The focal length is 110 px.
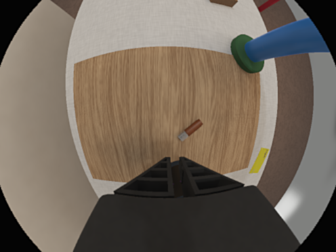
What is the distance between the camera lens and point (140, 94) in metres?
0.175

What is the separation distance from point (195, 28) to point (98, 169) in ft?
1.182

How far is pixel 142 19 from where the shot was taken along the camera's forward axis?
5.45 inches

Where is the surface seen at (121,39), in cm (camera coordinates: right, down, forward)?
(-8.5, -16.0, 14.7)

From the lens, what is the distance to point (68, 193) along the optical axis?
0.957 feet

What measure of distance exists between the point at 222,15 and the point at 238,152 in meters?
0.327

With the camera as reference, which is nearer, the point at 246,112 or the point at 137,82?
the point at 137,82

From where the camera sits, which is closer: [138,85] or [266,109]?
[138,85]

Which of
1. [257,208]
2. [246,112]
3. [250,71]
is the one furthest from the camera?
[246,112]

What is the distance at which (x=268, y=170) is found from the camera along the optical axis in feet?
4.283

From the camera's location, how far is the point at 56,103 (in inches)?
11.87

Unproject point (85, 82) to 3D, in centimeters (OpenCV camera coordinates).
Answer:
(-15.8, -8.2, 16.0)

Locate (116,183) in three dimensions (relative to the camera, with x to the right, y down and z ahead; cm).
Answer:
(-12.3, 13.9, 22.0)

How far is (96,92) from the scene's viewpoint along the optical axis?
0.548 ft

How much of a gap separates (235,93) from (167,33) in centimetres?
17.3

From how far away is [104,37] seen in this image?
14.1 cm

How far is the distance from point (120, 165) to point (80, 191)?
1.559 ft

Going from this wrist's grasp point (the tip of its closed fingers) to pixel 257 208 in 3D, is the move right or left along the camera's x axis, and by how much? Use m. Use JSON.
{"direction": "right", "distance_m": 0.030}

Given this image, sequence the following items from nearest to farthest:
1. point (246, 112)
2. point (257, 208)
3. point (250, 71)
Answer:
point (257, 208), point (250, 71), point (246, 112)

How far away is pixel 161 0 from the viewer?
0.125 m

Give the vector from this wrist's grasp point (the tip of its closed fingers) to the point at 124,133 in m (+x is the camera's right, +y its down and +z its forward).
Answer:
(-0.086, -0.026, 0.076)

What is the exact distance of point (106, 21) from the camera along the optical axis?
130 mm

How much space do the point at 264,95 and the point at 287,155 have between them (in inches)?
104.87

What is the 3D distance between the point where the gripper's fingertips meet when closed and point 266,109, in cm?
26.8

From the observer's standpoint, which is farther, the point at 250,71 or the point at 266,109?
the point at 266,109

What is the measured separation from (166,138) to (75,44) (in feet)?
0.957
